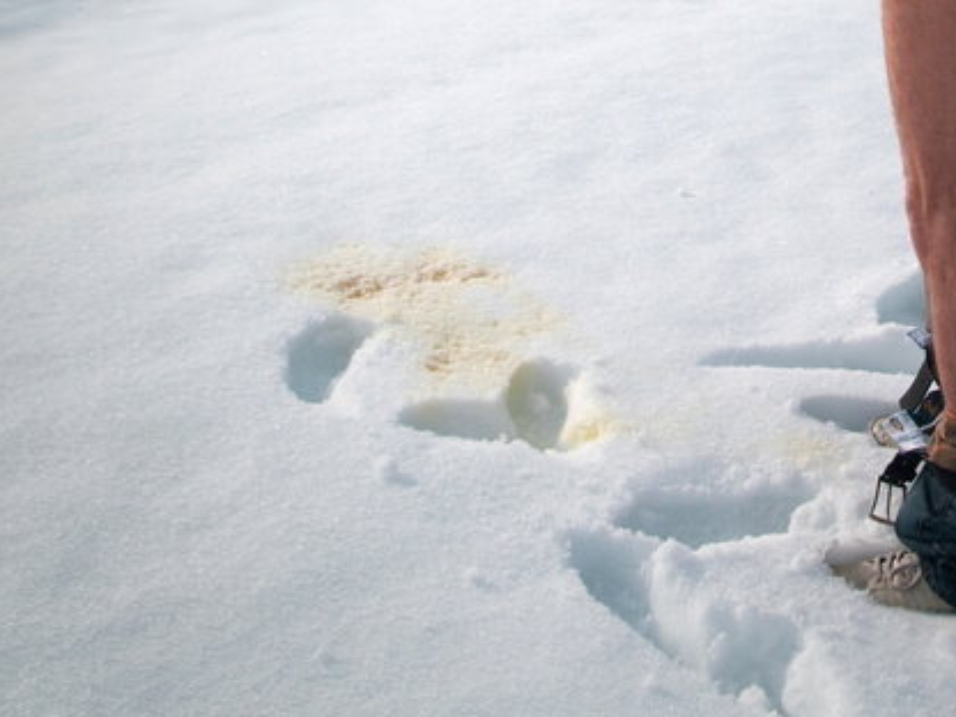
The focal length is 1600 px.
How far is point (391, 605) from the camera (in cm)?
200.6
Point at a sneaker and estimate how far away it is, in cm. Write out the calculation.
Pixel: (895, 582)
Endpoints: (833, 566), (954, 607)
Apparent span = sqrt((954 - 833)^2 + (607 - 566)^2) = 128 px
Physical span: about 16.9 cm
Depth = focal length * physical span / apparent span = 1600 * 16.9 / 128 = 211.2 cm
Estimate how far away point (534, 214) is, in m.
2.97
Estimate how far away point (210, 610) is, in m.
2.00
